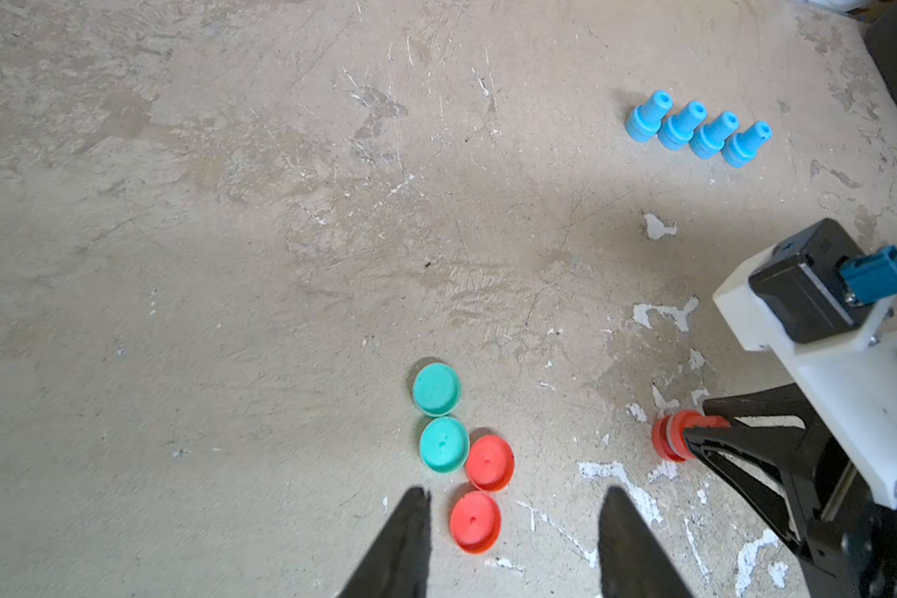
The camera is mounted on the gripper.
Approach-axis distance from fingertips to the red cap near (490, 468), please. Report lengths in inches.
4.4 in
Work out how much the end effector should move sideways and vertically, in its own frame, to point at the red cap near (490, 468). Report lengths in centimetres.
1.5 cm to the left / 12.3 cm down
